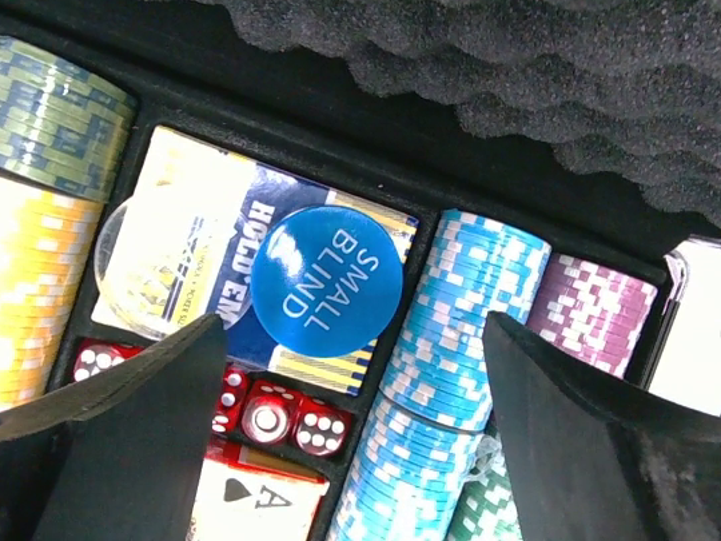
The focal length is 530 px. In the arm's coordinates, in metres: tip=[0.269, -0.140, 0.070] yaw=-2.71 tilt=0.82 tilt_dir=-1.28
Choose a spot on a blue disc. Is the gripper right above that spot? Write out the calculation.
Blue disc: pixel (326, 278)
Spot straight below the gripper: (349, 317)
Offset right in the image ≈ -0.007 m
Offset up in the image ≈ 0.013 m
Image right, in the arm's axes = (cos(yaw), sin(yaw)) = (cos(-2.71), sin(-2.71)) = (-0.908, -0.418)
Image up, in the arm's axes = (-sin(yaw), cos(yaw)) = (0.418, -0.908)
Move = offset right × image right + offset up × image up = -0.007 × (-0.908, -0.418) + 0.013 × (0.418, -0.908) = (0.012, -0.009) m
Target = tip + move = (0.269, -0.140) + (0.012, -0.009) = (0.281, -0.149) m
Length of the move = √(0.012² + (-0.009)²) = 0.015 m
Lined up (within 0.02 m)? 0.015 < 0.02, so yes
